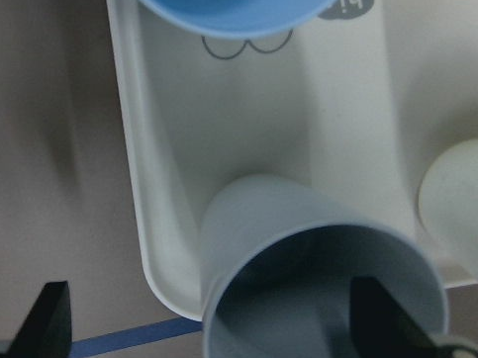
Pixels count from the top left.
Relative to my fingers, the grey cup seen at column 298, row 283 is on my right.
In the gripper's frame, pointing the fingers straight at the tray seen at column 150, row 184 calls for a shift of 0.9 inches to the left and 1.0 inches up.
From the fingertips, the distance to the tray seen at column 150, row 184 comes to 2.5 inches.
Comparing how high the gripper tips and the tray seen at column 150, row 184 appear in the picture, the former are lower.
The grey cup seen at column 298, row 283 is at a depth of 8.2 inches.
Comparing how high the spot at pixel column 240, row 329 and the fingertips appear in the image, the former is lower.
